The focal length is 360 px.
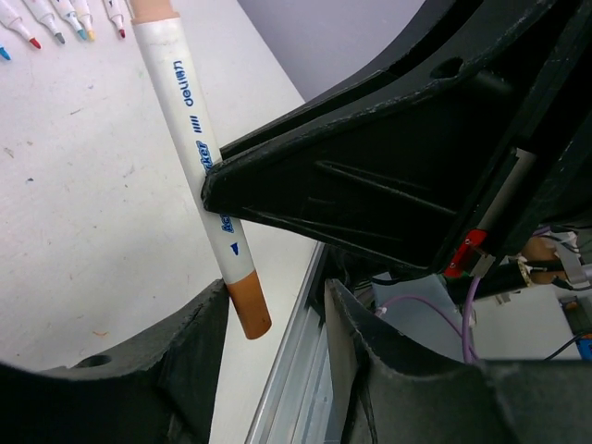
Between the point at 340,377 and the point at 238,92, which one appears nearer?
the point at 340,377

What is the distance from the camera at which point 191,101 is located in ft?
0.337

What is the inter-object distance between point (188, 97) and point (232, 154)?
0.95 inches

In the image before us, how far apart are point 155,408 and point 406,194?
0.302ft

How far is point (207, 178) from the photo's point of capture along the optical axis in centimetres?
11.0

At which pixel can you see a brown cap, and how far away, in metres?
(247, 300), 0.136 metres

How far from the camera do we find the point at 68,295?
227 mm

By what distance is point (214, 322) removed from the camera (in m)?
0.108

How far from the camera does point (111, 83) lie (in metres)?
0.311

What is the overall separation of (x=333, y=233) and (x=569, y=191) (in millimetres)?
85

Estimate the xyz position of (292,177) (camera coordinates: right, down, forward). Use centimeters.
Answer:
(-0.3, -1.5, 11.3)

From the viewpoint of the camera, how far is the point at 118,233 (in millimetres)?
269

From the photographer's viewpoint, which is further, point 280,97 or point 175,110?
point 280,97

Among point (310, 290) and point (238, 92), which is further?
point (238, 92)

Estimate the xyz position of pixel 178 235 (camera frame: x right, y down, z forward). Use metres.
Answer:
(-0.107, 0.009, 0.312)

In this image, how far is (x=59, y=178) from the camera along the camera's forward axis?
0.815ft

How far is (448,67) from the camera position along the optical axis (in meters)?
0.101

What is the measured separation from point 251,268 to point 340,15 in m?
0.580
